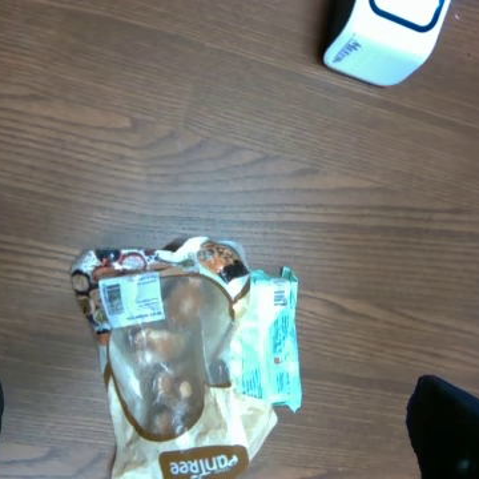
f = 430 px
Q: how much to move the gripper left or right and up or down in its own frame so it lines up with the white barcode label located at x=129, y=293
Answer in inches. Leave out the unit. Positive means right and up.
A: (-2.2, -4.5)
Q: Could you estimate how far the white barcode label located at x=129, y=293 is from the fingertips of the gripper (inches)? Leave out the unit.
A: 9.9
